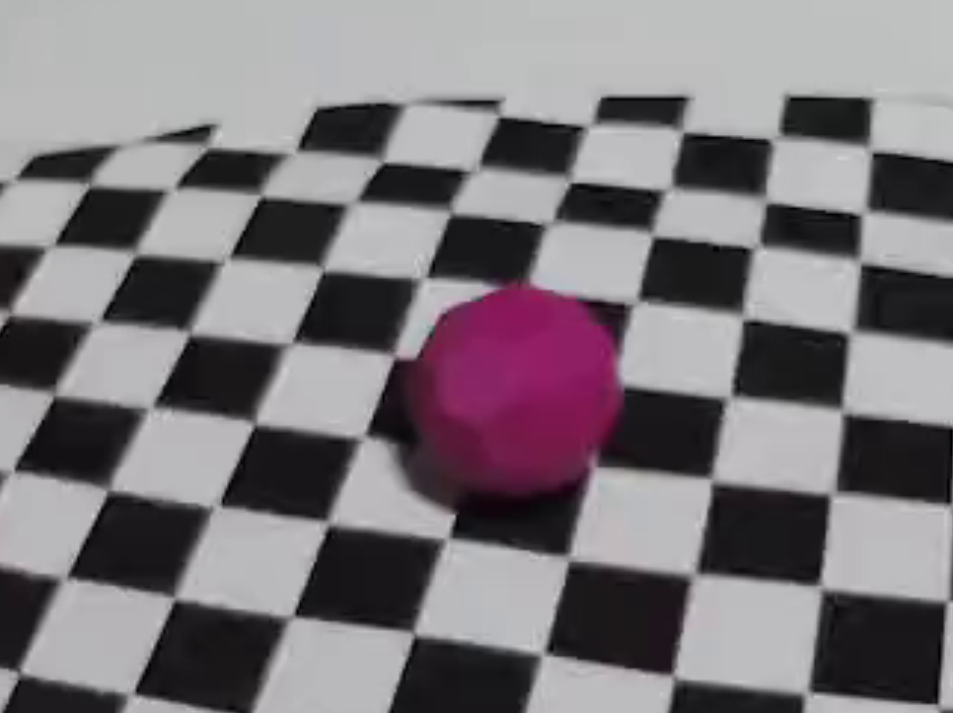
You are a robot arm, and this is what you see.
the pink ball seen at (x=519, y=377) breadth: 32 millimetres.
